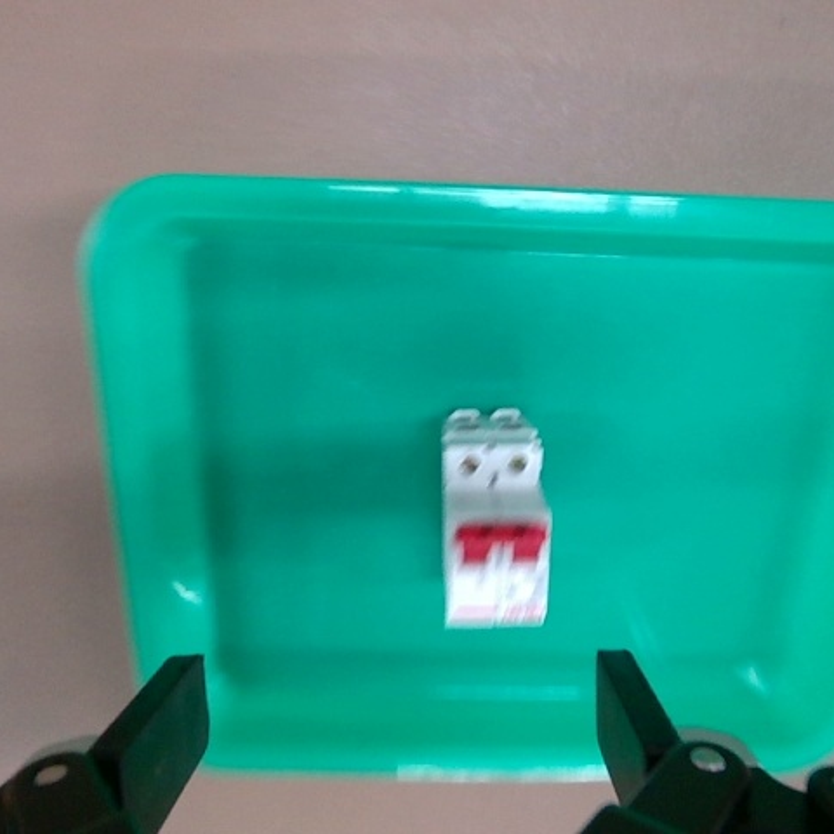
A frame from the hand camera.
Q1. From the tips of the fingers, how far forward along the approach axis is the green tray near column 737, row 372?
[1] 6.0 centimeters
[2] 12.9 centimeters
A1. [2]

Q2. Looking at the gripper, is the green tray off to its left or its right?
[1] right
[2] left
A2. [1]

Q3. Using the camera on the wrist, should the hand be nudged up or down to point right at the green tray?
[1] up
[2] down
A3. [1]

